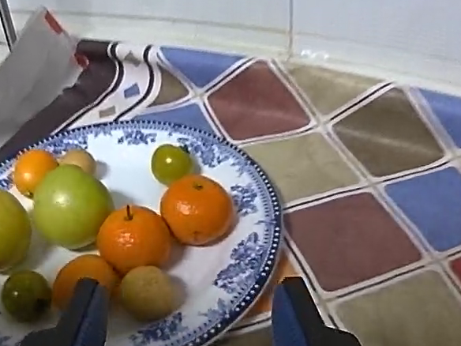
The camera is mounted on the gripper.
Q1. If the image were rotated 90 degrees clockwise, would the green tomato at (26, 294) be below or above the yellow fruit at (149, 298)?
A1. above

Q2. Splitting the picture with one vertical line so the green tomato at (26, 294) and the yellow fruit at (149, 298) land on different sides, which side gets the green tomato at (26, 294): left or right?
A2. left

